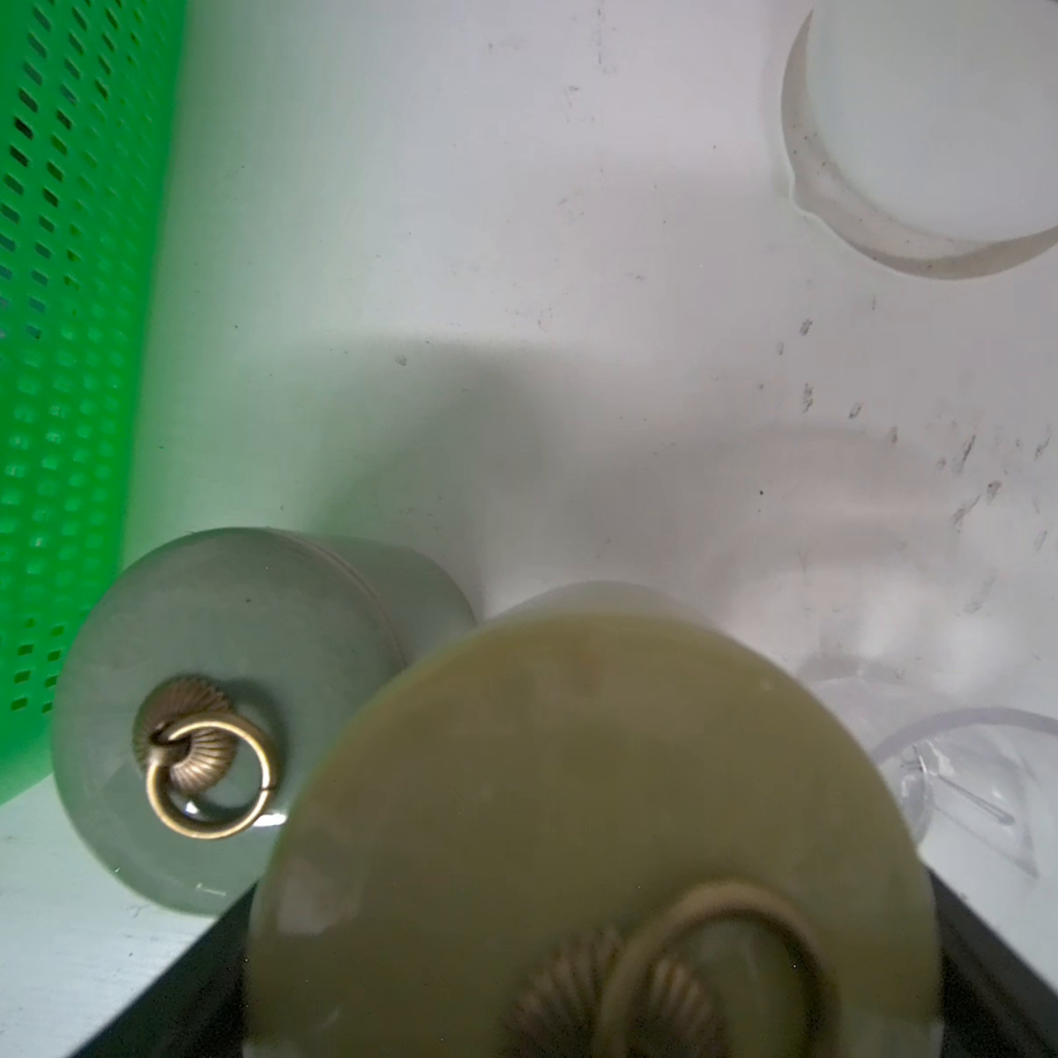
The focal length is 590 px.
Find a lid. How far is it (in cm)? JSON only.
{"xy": [593, 813], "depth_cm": 6.0}
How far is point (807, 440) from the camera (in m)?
0.22
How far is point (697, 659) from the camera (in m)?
0.07
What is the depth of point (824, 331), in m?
0.22
